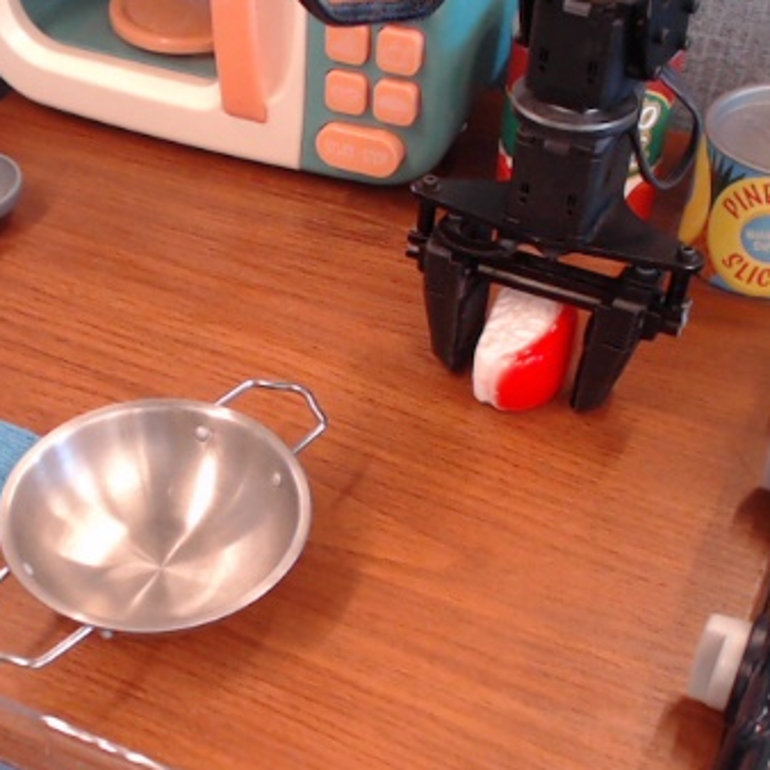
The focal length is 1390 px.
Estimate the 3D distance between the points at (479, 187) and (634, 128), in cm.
5.6
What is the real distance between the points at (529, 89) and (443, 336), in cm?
10.1
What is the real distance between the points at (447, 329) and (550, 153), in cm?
8.2
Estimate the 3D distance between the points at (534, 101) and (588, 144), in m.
0.022
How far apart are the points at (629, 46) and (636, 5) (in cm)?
1.3
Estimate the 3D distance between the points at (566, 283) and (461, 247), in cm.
3.9
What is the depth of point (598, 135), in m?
0.433
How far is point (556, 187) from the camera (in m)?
0.454
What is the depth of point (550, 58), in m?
0.431
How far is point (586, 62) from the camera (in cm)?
42.5
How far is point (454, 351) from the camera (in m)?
0.515
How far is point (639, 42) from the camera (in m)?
0.417
